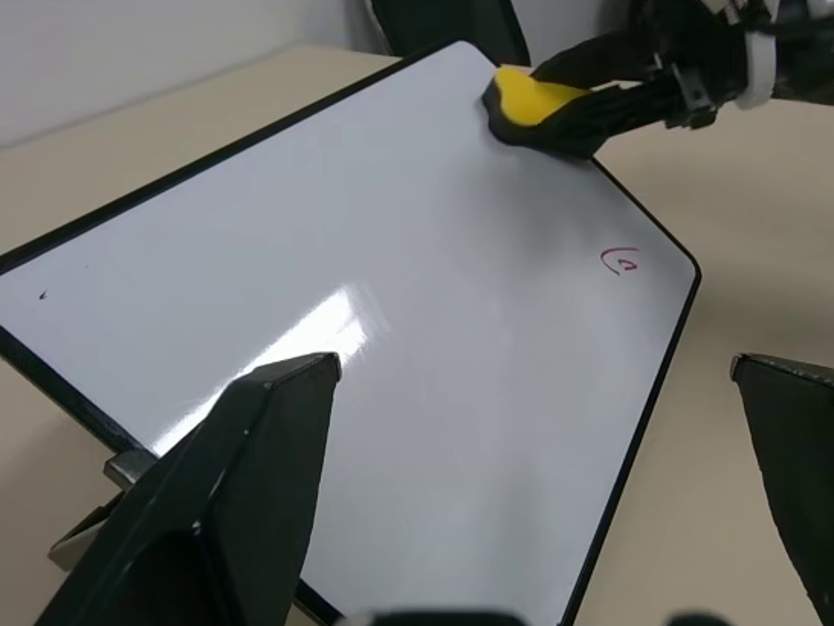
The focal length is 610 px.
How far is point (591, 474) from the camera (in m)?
0.228
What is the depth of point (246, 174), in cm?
20.1
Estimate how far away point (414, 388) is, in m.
0.202
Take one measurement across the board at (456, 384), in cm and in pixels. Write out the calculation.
Real span ~ 18.8 cm
Edge pixels: (193, 164), (612, 515)
Span in pixels = sqrt((612 - 193)**2 + (515 - 164)**2) = 547 px
